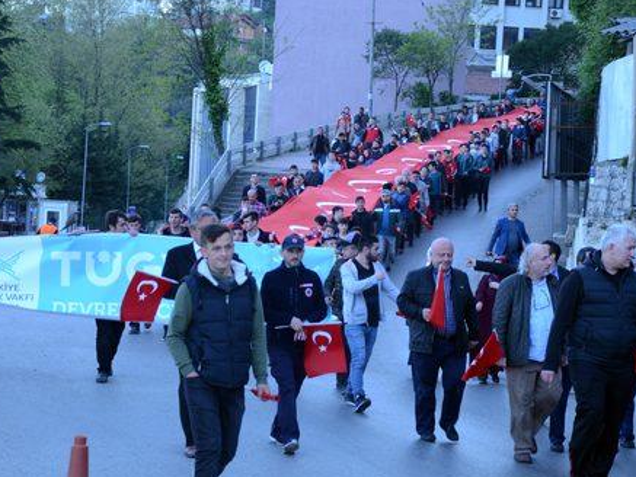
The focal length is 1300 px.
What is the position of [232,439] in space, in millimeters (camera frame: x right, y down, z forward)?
(-532, 1251, 8114)

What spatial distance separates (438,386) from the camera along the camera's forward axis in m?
15.5

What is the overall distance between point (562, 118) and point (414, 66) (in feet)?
96.1

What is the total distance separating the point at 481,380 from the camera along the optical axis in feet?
53.4

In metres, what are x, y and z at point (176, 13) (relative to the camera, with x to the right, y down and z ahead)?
(-5.97, -9.51, 54.99)

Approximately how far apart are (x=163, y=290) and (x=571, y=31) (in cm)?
5804

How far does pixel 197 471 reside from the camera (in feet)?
26.1

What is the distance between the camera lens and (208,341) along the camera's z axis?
7.95 metres

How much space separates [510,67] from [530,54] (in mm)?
2396

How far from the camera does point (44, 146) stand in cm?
7641

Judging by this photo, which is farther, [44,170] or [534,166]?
[44,170]

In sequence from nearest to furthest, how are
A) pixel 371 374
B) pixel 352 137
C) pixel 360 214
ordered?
pixel 371 374 < pixel 360 214 < pixel 352 137

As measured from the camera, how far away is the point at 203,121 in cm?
5228

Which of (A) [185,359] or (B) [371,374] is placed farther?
(B) [371,374]

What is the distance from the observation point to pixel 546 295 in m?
11.2

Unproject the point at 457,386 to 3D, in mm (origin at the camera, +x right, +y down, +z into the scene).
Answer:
(1255, 1328, 11644)

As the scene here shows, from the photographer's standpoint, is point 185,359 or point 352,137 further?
point 352,137

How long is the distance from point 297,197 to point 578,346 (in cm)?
2447

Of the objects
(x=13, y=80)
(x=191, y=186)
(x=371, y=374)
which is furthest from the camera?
(x=13, y=80)

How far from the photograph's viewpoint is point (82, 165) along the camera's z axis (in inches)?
3008

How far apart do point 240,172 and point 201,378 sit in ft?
126

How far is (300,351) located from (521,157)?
3489cm

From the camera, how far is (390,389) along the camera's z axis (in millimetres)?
15347
